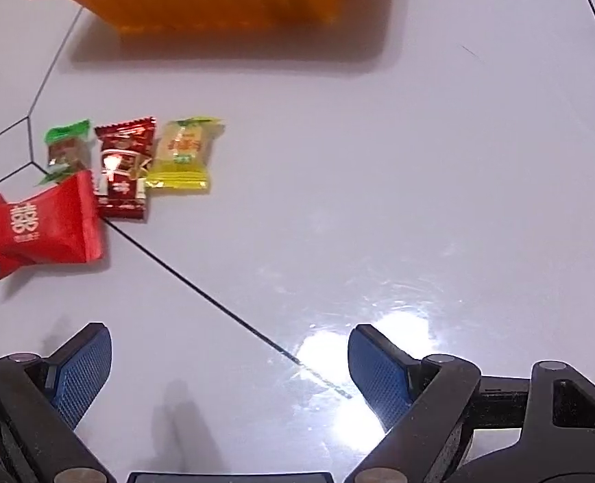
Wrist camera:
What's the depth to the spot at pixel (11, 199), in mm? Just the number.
274

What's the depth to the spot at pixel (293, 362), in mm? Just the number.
202

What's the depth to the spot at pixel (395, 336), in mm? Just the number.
198

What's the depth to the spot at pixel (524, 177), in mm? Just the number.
215

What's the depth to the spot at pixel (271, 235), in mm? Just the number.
229

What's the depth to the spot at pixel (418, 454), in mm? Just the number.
67

